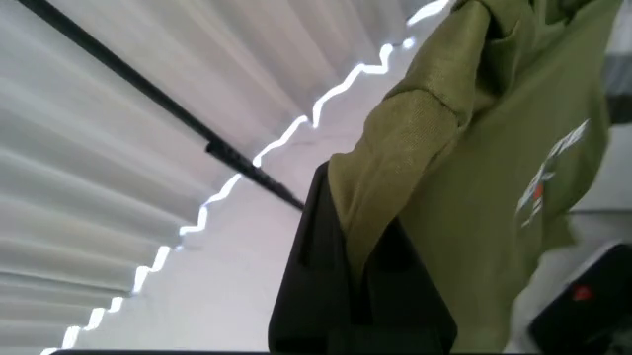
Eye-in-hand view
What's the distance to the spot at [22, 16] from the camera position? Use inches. 33.5 inches
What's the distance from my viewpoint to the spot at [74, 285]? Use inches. 57.8 inches
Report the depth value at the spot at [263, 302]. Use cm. 126.3 centimetres
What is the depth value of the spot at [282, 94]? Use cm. 143.5 centimetres
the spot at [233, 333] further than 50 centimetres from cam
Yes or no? yes
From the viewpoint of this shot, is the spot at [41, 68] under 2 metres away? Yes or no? yes
